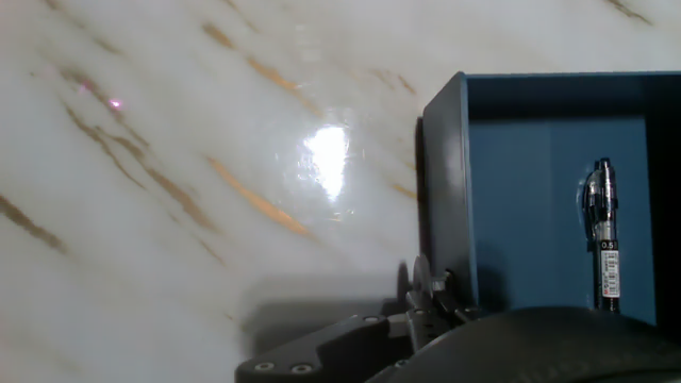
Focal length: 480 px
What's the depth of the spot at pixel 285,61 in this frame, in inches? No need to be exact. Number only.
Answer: 11
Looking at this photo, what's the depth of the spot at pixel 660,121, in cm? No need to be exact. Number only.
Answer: 26
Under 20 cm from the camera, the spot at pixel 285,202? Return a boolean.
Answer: false
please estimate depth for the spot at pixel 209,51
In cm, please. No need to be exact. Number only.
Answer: 26
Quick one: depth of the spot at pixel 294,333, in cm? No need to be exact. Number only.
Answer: 26
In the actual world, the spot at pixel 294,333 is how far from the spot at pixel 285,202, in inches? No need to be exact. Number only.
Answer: 3
